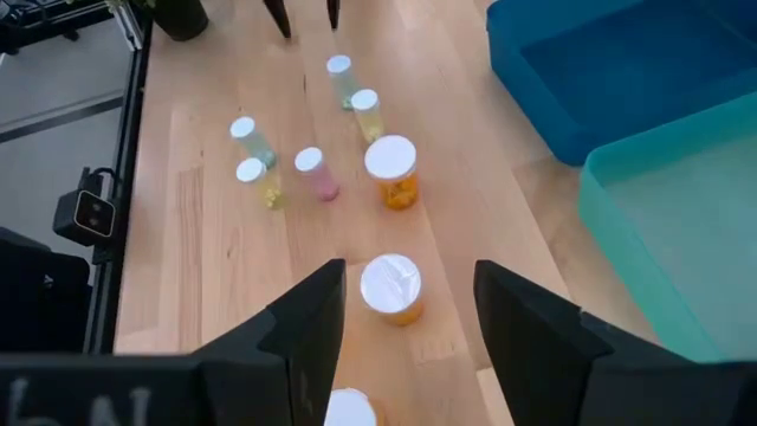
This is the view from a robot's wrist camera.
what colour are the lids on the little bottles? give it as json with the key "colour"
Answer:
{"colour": "white"}
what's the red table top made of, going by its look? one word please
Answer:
wood, not red
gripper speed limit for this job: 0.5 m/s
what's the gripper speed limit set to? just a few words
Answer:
0.5 m/s
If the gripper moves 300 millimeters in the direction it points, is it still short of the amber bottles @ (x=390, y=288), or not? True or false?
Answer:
false
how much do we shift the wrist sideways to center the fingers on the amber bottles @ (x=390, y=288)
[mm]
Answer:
2 to the left
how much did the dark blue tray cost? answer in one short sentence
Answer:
i can't tell its price from a photo.
